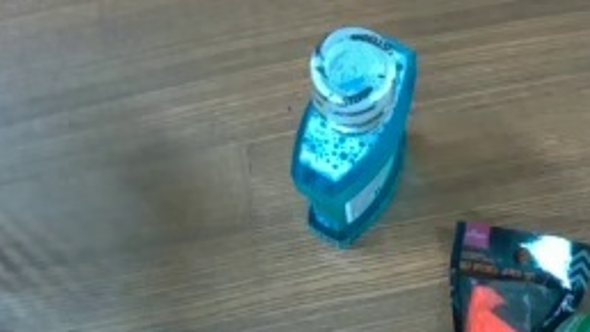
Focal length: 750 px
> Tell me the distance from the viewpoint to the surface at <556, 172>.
It's about 16.9in away.
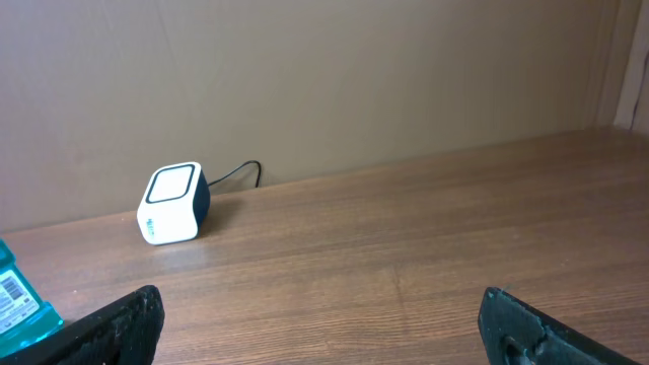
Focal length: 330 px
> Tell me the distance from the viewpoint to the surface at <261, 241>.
It's about 18.5in away.
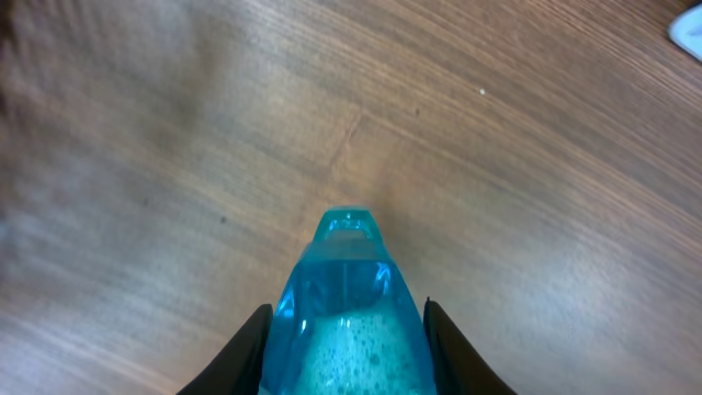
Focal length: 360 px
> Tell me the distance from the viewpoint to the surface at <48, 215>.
It's about 9.3in away.
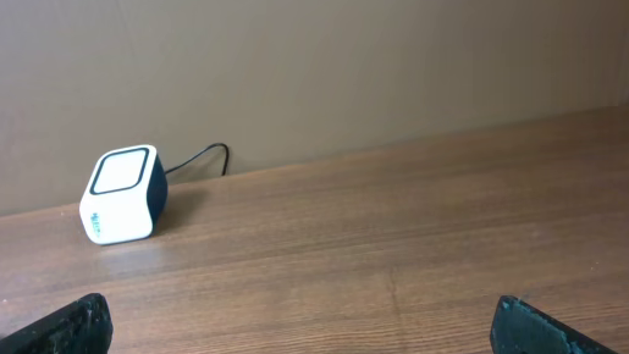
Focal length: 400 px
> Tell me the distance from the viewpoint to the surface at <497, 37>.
It's about 22.5in away.
